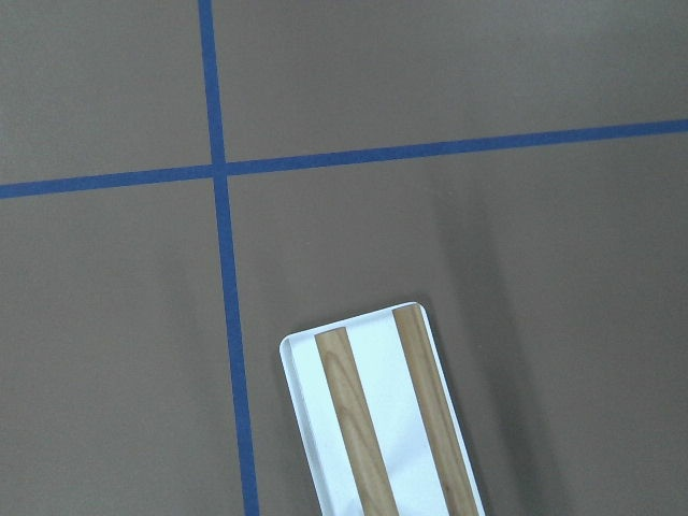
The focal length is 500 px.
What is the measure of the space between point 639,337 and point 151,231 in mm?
361

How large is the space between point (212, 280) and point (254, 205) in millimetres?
61

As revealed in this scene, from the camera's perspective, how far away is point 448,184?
0.37 metres

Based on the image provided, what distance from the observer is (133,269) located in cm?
35.4

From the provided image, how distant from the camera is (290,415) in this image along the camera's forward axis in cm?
34.7

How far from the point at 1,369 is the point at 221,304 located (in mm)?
156

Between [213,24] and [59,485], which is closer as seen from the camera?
[59,485]

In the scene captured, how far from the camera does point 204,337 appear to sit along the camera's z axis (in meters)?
0.35

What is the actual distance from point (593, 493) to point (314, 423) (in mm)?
203

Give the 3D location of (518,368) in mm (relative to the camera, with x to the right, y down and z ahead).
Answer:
(124, 77, 357)

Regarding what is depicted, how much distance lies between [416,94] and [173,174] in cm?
18.9

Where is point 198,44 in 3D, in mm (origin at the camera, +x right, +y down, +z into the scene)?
(-109, -162, 373)

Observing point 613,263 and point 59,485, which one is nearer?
point 59,485

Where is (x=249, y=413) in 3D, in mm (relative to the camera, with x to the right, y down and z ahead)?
(-65, 106, 346)

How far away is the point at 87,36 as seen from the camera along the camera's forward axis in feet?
1.22

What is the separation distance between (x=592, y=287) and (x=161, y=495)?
1.105ft

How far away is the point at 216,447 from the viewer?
0.34 m

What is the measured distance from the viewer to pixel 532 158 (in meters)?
0.38

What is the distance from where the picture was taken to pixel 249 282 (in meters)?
0.36

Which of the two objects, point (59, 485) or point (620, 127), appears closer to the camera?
point (59, 485)

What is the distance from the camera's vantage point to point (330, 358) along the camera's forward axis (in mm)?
350
